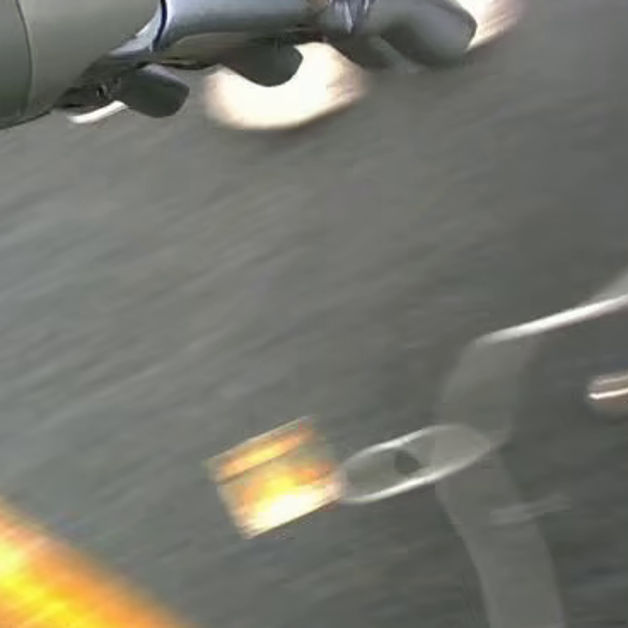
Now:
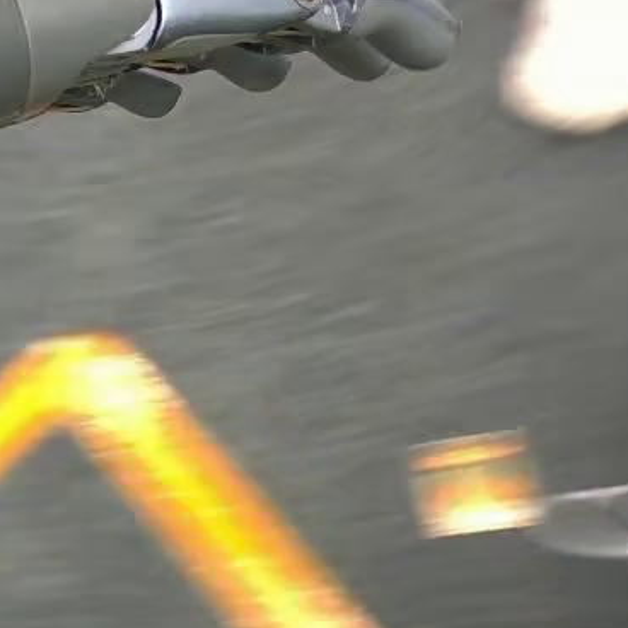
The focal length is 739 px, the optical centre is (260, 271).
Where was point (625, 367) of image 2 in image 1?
[379, 328]
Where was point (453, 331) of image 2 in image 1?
[221, 344]
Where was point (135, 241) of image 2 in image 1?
out of view
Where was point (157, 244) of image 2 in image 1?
out of view
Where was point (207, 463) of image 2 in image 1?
[16, 547]
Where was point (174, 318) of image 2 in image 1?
out of view
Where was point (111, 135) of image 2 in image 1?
out of view
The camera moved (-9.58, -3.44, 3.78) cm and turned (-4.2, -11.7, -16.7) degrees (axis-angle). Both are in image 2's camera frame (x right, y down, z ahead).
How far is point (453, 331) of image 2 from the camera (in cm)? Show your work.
Same point in image 1: (221, 344)
Lens distortion: small
With the camera's turn undone = (221, 344) rotated by (4.2, 11.7, 16.7) degrees = (359, 298)
Shift in x = 359 - 453 = -94 px
Pixels from centre = 359 - 260 = 99 px
Depth = (focal length × move right - pixels from centre × move ahead) / shift = (739 × (-9.58) - 99 × 3.78) / (-94) = (-7079.62 - 374.22) / (-94) = -7453.84 / (-94) = 79.3 cm
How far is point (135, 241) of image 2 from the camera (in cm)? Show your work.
Same point in image 1: out of view, so can't triangulate
Depth ≈ 85.6 cm
